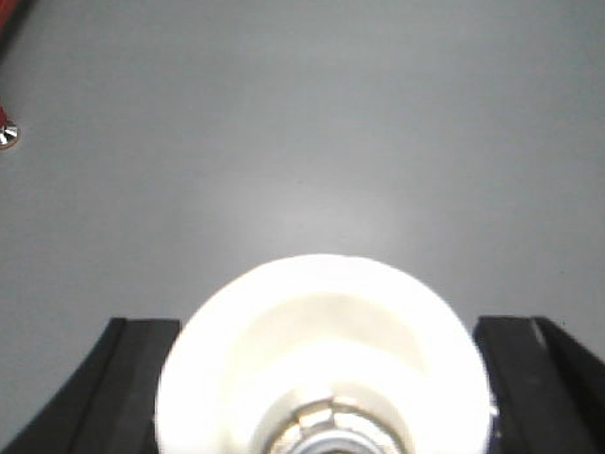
Camera distance of the point at column 27, row 59? (in feet) Number only.
5.6

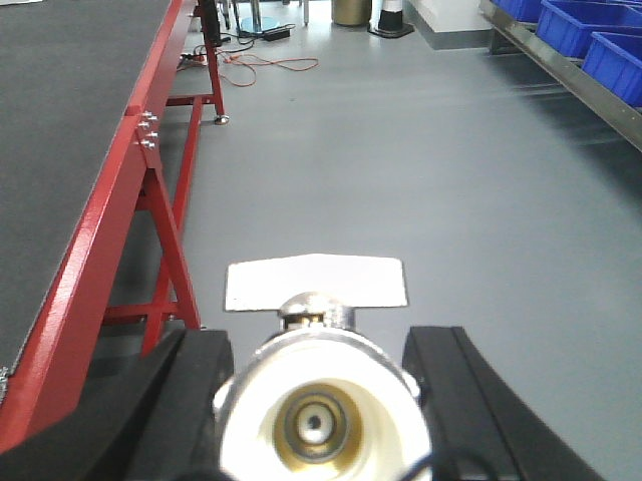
Camera distance of the point at column 564, row 293? (in feet) Number only.
5.3

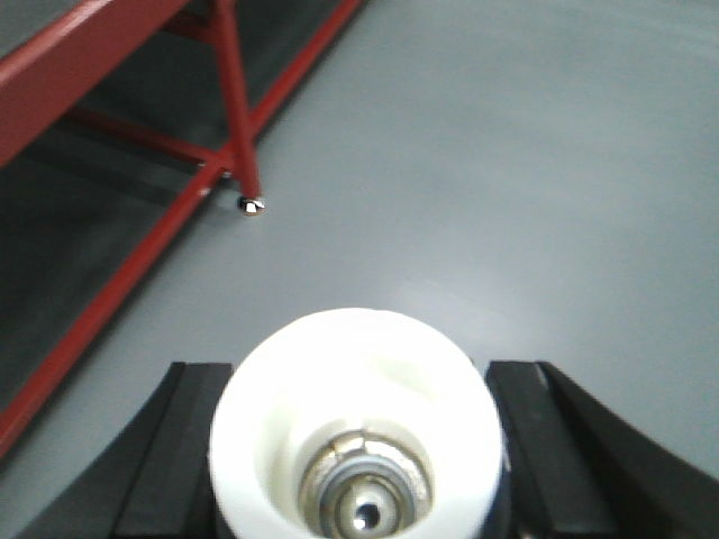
Camera distance of the point at column 636, row 225? (in feet) Number only.
5.1

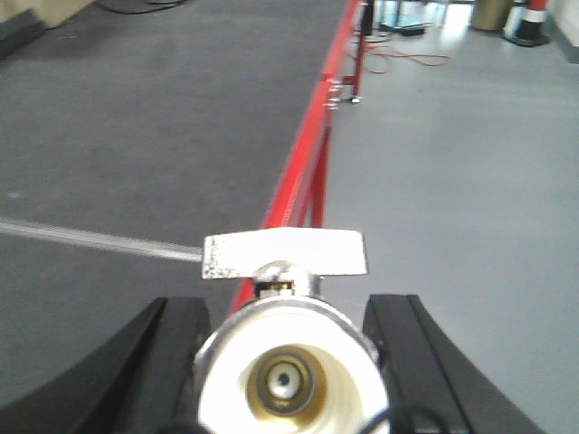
Camera distance of the point at column 454, row 218? (in feet) Number only.
7.2

